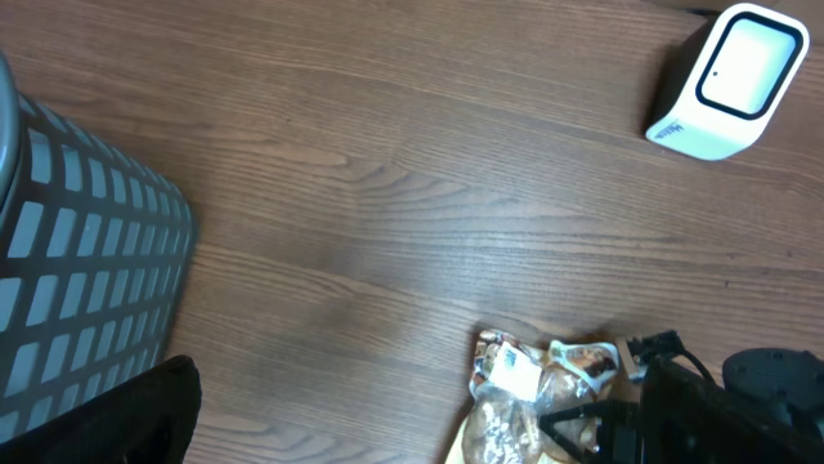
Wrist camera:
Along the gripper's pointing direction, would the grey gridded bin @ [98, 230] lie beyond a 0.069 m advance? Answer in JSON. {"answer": true}
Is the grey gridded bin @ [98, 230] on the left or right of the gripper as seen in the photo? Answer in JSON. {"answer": "left"}
